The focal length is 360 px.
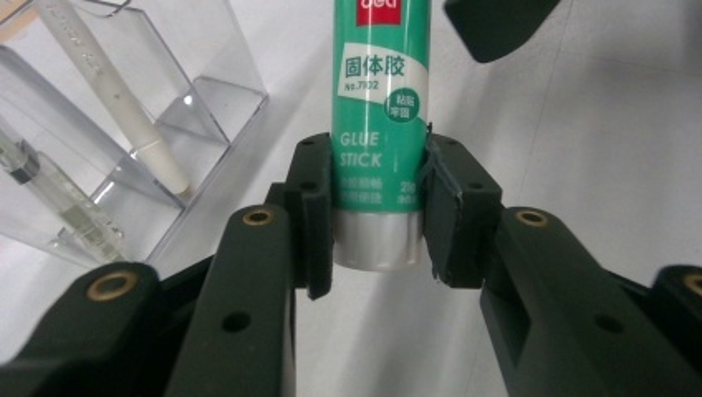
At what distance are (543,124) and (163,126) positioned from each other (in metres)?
0.18

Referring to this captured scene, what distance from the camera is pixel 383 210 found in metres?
0.08

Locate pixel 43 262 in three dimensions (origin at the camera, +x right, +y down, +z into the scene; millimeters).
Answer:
(-152, 32, 177)

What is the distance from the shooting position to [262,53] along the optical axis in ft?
0.76

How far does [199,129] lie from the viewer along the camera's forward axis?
19.7cm

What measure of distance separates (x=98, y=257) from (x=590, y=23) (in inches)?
11.26

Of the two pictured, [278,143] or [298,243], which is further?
[278,143]

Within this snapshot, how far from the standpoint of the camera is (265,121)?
203mm

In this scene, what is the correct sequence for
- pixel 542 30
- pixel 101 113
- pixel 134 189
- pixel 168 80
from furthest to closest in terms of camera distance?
pixel 542 30 > pixel 134 189 > pixel 168 80 > pixel 101 113

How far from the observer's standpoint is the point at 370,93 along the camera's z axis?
7.6 cm

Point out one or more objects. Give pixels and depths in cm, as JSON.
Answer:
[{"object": "glue stick", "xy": [379, 106], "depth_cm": 7.6}]

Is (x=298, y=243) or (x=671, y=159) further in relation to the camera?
(x=671, y=159)

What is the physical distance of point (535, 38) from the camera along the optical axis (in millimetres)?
209

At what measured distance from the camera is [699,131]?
165 millimetres

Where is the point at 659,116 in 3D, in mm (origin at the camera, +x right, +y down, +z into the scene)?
(149, -40, 172)

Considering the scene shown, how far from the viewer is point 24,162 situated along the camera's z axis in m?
0.11

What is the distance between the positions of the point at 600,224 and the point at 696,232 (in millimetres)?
35

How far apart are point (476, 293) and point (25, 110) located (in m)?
0.16
